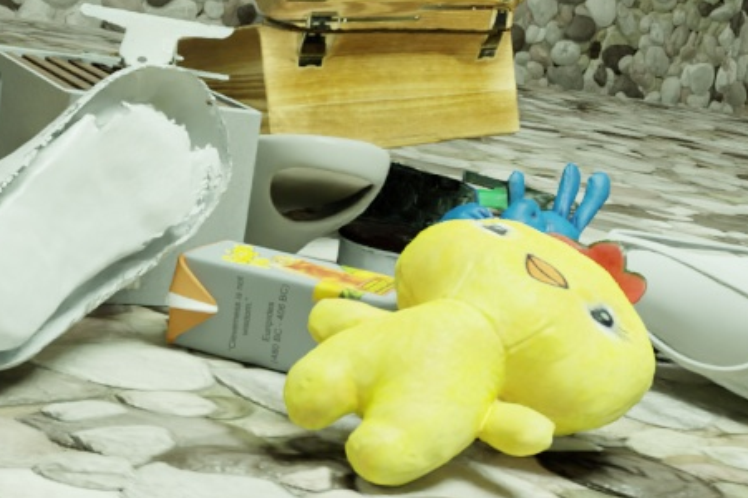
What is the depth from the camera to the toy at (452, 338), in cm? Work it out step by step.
Edges: (283, 401), (643, 321)
Actual size parallel to the image plane ≈ 17.0 cm
Size in the image = √((643 − 283)² + (401 − 321)²) = 369 px
Focal length ≈ 1520 px
Depth = focal length × actual size ÷ size in the image = 1520 × 17.0 ÷ 369 = 70.0 cm
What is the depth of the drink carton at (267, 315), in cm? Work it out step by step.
Edges: (177, 261), (391, 309)
Actual size parallel to the image plane ≈ 11.5 cm
Size in the image = √((391 − 177)² + (309 − 261)²) = 219 px
Depth = focal length × actual size ÷ size in the image = 1520 × 11.5 ÷ 219 = 79.8 cm
